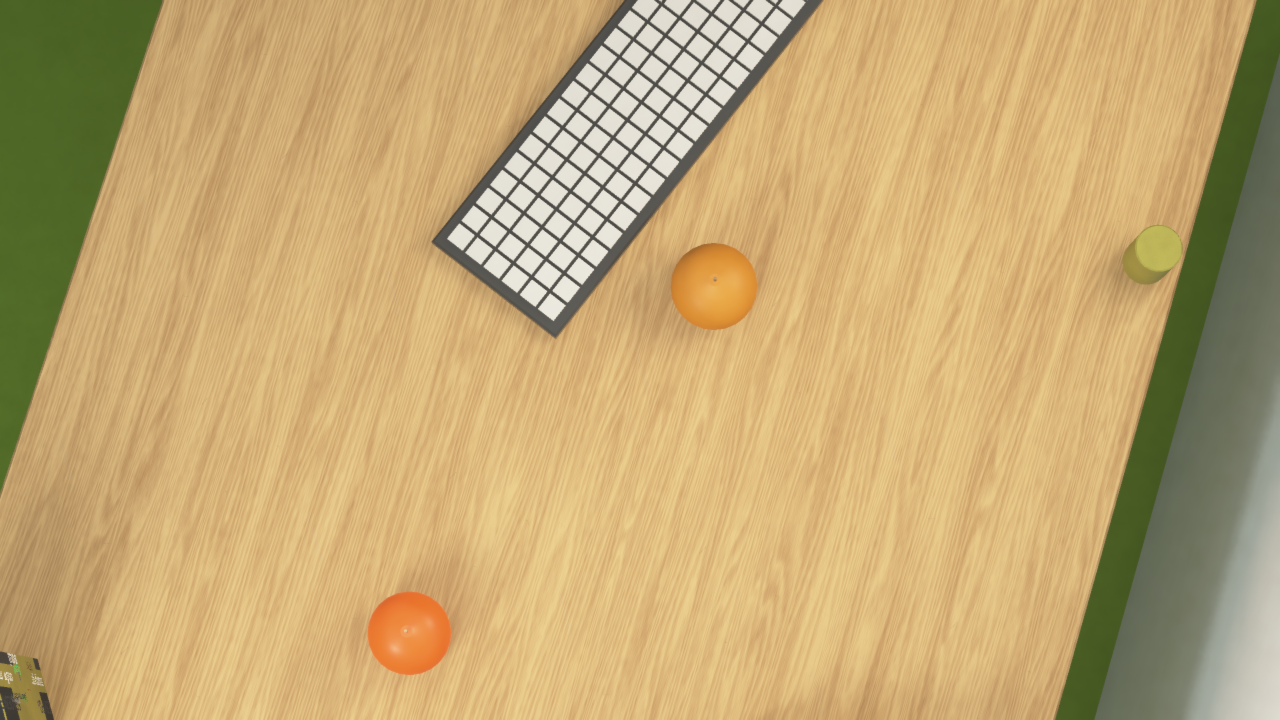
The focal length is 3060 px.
[INFO] the cylinder at pixel x=1152, y=254 depth estimate: 2.46 m.
[INFO] distance camera to the keyboard at pixel x=613, y=147: 2.53 m.
[INFO] spatial distance the keyboard at pixel x=613, y=147 to pixel x=638, y=561: 0.34 m.
[INFO] depth of pixel x=736, y=303: 2.47 m.
[INFO] pixel x=309, y=443 depth: 2.51 m.
[INFO] pixel x=723, y=63 distance from lens: 2.54 m.
[INFO] est. distance pixel x=658, y=21 to the cylinder at pixel x=1152, y=254: 0.45 m.
